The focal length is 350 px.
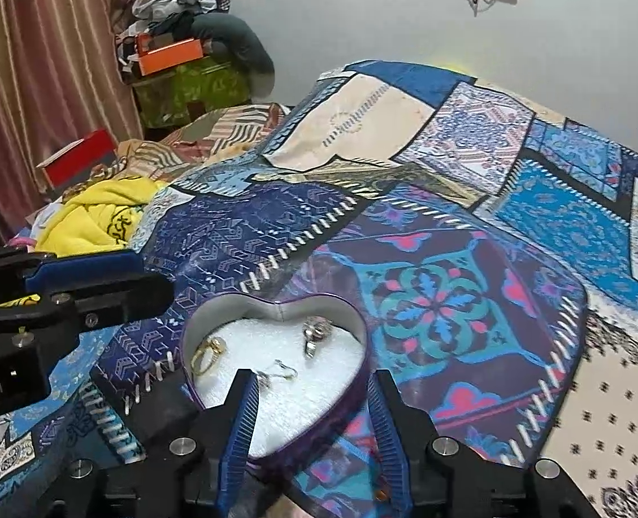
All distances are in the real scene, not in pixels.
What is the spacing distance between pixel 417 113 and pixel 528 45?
2.863ft

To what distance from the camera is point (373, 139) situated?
1.794 ft

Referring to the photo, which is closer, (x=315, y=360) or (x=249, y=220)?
(x=315, y=360)

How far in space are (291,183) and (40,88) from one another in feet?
5.763

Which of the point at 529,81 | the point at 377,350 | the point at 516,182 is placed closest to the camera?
the point at 377,350

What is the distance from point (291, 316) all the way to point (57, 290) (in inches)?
5.02

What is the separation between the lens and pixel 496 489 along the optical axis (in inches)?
2.29

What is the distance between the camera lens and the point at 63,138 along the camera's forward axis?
1.351m

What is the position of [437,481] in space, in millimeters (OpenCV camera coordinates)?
(28, 49, 64)

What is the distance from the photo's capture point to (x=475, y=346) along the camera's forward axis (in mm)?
191

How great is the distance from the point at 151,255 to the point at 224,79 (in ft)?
4.867

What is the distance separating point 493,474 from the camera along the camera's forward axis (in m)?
0.062

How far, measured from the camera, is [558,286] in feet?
0.730

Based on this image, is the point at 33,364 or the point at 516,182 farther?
the point at 516,182

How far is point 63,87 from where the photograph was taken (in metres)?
1.251

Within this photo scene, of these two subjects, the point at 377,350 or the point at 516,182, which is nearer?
the point at 377,350

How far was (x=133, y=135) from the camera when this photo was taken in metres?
1.596

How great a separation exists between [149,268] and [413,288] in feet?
0.799

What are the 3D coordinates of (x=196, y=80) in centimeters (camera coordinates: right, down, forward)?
(-54.1, -82.3, 136.7)

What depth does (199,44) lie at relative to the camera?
1264mm

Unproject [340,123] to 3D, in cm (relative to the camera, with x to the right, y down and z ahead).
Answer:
(3.7, -22.8, 55.8)

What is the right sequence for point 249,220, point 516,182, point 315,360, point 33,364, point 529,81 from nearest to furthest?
point 33,364
point 315,360
point 249,220
point 516,182
point 529,81

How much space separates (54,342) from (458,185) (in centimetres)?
41.9
